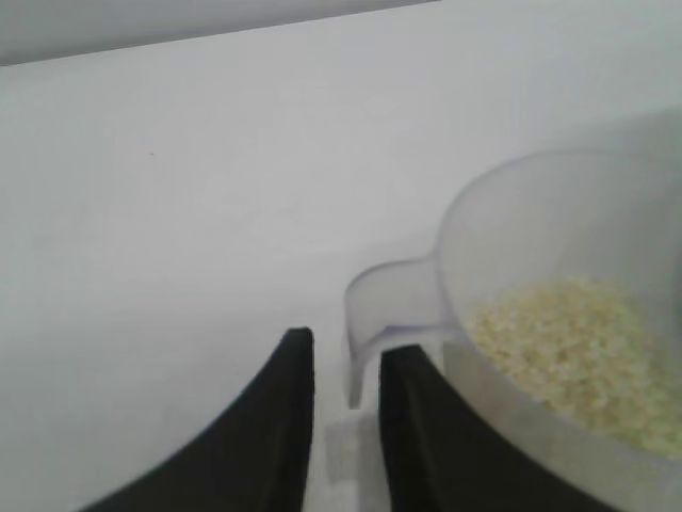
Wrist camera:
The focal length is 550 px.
What is the distance between the spot at (35, 363) and the spot at (87, 322), measured point to point? (in millimeters) That's roughly 19 millimetres.
Looking at this photo, what's the depth of the spot at (35, 363)? (in millimeters) I'd say 180 millimetres.
depth from camera for the spot at (90, 250)
(in millimeters) 214 millimetres, roughly.
Give the depth of the spot at (525, 457) relative to the camera. (in millimeters) It's roughly 76 millimetres from the lens.
Please identify which of the spot at (245, 447) and the spot at (246, 319) is nearest the camera. I'd say the spot at (245, 447).
How far away does the spot at (87, 322) sit from the point where this was shot? (in millimeters) 190 millimetres, roughly.
what is distance of the spot at (274, 292) to the camera
(in millimeters) About 195 millimetres from the camera.
